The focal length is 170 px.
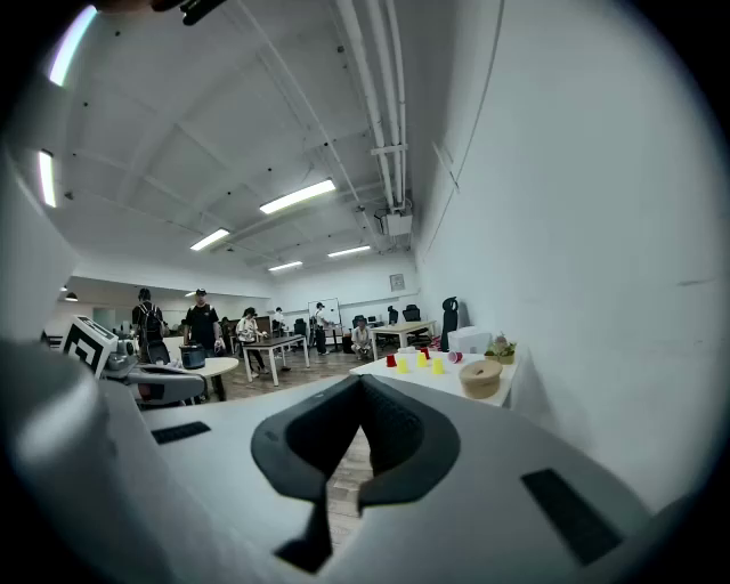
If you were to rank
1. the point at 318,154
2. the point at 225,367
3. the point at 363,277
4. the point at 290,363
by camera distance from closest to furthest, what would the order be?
1. the point at 225,367
2. the point at 318,154
3. the point at 290,363
4. the point at 363,277

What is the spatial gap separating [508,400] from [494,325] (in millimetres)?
700

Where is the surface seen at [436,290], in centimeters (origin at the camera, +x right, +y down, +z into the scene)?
(138.4, 3.4, 313.4)

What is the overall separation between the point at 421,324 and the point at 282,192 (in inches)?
150.10

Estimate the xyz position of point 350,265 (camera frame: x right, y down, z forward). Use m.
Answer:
(-0.469, -0.830, 6.029)

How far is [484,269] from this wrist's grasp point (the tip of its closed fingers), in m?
1.470

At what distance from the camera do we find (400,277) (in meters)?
5.783

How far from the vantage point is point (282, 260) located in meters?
5.771

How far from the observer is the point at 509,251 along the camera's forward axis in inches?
32.89

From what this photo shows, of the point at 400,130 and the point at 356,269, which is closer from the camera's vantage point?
the point at 400,130

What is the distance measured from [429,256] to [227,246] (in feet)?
17.279

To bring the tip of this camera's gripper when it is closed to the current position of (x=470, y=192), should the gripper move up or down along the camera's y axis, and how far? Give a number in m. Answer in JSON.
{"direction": "up", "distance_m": 0.814}

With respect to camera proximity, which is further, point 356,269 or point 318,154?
point 356,269

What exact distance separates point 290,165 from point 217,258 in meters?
4.183

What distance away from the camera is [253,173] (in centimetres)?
233.8

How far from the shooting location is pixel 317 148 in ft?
7.232

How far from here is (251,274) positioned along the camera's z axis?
572.5 cm

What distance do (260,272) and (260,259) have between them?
0.692 metres

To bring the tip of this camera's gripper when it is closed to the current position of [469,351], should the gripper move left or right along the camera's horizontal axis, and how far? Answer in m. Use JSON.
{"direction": "right", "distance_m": 0.853}

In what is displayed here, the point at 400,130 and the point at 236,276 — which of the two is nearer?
the point at 400,130

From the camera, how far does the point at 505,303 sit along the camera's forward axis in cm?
95.1

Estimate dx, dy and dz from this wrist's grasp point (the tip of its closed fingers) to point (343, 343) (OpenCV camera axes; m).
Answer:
(-0.587, 1.590, 4.815)

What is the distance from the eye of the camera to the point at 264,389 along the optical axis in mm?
2496

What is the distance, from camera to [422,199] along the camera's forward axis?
276.9 centimetres

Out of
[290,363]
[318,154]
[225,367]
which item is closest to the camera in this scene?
[225,367]

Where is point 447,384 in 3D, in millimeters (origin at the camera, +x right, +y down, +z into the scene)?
(390, 449, 690)

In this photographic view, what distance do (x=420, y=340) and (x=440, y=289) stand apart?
2.650m
